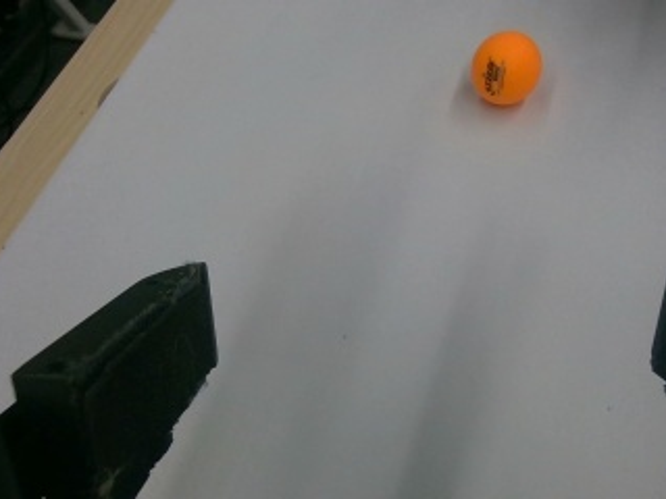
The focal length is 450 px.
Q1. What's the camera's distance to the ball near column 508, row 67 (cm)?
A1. Roughly 24.4 cm.

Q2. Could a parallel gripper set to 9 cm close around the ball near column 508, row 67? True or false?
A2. True.

